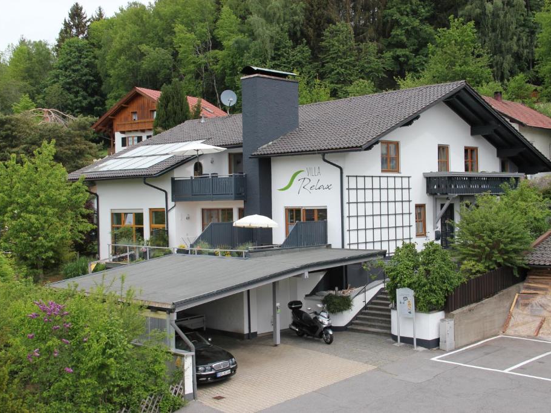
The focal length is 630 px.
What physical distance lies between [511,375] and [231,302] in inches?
330

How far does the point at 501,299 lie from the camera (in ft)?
61.4

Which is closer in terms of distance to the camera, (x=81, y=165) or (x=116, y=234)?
(x=116, y=234)

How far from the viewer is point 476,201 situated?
22.3 metres

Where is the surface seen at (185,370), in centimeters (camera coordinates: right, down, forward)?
(-192, 352, 1354)

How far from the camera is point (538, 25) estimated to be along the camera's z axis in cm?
5442

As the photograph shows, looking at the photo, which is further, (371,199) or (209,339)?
(371,199)

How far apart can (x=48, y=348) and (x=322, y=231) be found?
11071 millimetres

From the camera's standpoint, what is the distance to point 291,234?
815 inches

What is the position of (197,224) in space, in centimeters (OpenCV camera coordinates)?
(-322, 72, 2614)

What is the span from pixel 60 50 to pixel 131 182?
56.8 meters

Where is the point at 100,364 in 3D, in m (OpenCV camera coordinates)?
(-3.34, 3.03, 12.09)

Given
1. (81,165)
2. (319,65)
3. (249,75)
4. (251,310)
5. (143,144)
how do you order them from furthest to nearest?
1. (319,65)
2. (81,165)
3. (143,144)
4. (249,75)
5. (251,310)

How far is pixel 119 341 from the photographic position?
1226 centimetres

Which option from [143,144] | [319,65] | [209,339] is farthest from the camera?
[319,65]

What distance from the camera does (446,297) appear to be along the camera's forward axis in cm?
1718

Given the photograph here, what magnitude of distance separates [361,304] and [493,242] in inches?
174

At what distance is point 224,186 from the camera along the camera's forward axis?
23.5 meters

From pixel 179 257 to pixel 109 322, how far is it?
8.29 m

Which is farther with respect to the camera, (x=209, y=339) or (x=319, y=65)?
(x=319, y=65)

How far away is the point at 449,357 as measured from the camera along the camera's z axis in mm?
16226

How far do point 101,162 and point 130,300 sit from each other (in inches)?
717

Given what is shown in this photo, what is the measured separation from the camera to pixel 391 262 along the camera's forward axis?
18.5 metres
